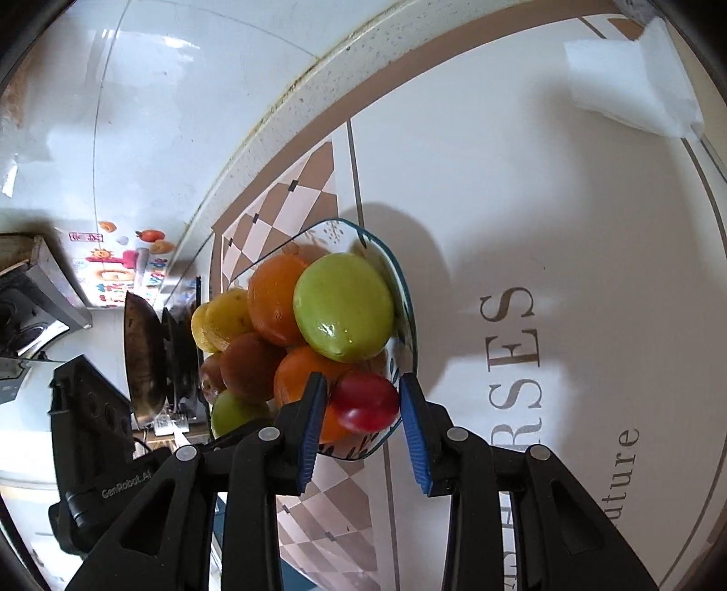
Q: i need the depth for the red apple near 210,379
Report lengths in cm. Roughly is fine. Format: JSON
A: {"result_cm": 24}
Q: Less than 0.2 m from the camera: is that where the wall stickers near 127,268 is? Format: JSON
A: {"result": false}
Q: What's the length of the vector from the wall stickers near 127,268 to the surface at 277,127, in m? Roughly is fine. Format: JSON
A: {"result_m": 0.58}
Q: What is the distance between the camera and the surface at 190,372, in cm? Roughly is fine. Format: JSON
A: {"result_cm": 50}
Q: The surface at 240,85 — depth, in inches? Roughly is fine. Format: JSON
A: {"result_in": 7}
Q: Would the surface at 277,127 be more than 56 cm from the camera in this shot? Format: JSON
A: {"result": false}
